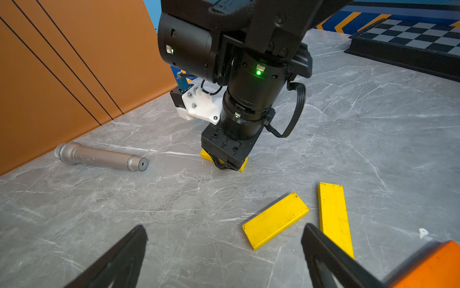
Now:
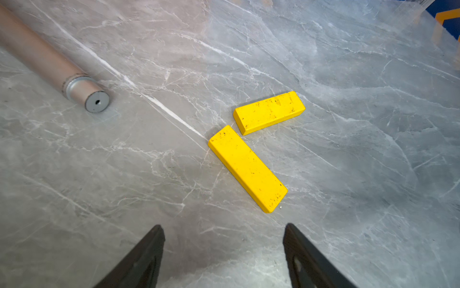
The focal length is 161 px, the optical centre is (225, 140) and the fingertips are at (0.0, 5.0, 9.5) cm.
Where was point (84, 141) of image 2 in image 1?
[142, 185]
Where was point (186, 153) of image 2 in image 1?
[192, 166]
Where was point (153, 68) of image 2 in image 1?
[163, 139]
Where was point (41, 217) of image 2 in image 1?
[135, 223]
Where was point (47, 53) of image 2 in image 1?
[114, 154]
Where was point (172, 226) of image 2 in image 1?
[197, 198]
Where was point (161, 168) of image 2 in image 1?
[182, 178]
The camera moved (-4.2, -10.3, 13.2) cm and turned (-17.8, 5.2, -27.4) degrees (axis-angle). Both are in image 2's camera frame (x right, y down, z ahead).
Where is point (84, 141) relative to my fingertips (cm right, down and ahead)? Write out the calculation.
Match in image 1: (142, 185)
Lens distortion: small, but non-square pixels can throw off triangulation
Depth by eye ≈ 16.4 cm
Right of the camera = (x - centre x) * depth / focal length = (84 - 225) * 16.4 / 161 = -14.4 cm
Down from the camera = (y - centre y) * depth / focal length = (141 - 140) * 16.4 / 161 = 0.1 cm
From the fingertips = (right, down, depth) - fingertips = (-14.4, 0.1, 16.4) - (0.0, 5.0, 9.5) = (-14.4, -4.9, 6.9) cm
Would the fingertips close on that exact spot? no
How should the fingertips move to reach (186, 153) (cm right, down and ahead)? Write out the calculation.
Match in image 1: (192, 166)
Lens distortion: small
With the camera's turn undone = (192, 166) rotated by (17.8, -5.2, 27.4) degrees = (180, 95)
Disparity in y = 95 - 153 = -58 px
Pixels from centre = 95 - 140 = -45 px
Depth = (focal length * move down - pixels from centre * move ahead) / disparity = (161 * (-10.3) - (-45) * 13.2) / (-58) = (-1658.3 - (-594)) / (-58) = -1064.3 / (-58) = 18.3 cm
Right of the camera ≈ -4.4 cm
Down from the camera ≈ 1.3 cm
From the fingertips = (right, down, depth) - fingertips = (-4.4, 1.3, 18.3) - (0.0, 5.0, 9.5) = (-4.4, -3.7, 8.8) cm
Would the fingertips close on that exact spot? no
